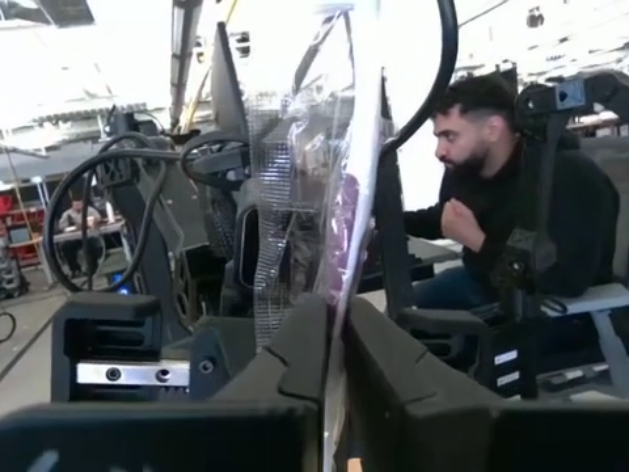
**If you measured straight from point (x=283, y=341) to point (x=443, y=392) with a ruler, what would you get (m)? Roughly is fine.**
0.03

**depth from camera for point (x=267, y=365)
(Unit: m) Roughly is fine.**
0.07

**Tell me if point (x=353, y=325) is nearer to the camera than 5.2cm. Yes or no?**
No.

